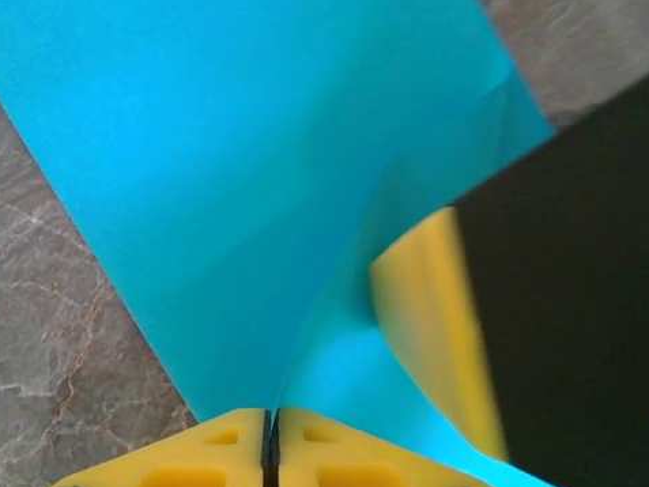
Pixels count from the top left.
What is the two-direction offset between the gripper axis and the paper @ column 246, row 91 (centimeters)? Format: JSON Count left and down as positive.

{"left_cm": 0.5, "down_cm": -5.2}

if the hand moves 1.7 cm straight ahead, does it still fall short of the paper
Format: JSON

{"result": true}

